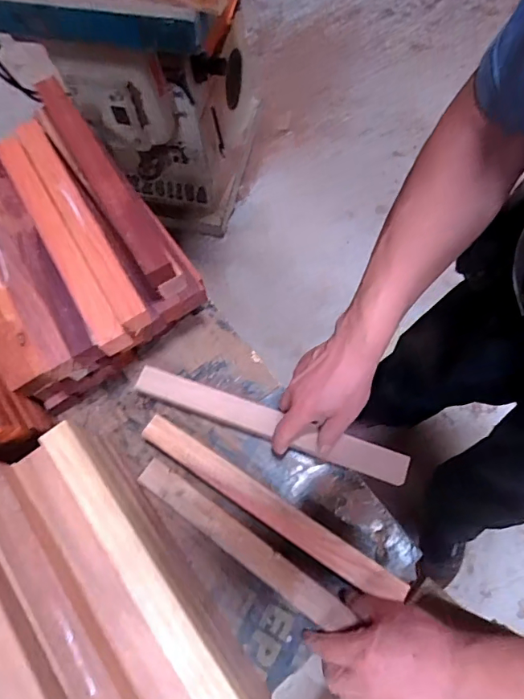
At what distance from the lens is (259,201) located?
5.016 feet

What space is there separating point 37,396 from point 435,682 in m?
0.486

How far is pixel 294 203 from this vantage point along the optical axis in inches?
59.87

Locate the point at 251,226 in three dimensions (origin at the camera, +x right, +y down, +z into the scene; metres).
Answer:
(-0.035, -0.395, 1.486)

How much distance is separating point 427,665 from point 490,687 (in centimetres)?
4.9

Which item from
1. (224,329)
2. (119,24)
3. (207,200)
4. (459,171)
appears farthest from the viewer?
(207,200)

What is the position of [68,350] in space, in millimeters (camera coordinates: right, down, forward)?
(-201, 1, 479)

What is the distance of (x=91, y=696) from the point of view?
34.1 cm

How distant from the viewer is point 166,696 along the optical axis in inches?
14.42

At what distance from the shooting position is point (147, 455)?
21.79 inches

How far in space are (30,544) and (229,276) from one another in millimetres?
1107

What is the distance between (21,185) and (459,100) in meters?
0.485

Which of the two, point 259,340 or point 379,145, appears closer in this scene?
point 259,340

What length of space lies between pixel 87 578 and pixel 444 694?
1.016ft

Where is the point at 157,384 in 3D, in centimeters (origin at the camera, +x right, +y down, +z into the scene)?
(-12.6, 4.2, 55.3)

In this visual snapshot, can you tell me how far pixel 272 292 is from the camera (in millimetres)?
1411

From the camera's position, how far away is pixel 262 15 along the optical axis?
1.836 m

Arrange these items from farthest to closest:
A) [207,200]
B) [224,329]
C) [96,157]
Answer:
[207,200] > [224,329] > [96,157]

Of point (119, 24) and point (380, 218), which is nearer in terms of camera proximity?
point (119, 24)

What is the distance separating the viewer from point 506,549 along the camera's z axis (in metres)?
1.156

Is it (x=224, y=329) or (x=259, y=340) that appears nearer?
(x=224, y=329)

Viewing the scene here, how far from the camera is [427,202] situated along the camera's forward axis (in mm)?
382

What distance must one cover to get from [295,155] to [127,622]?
1.557m
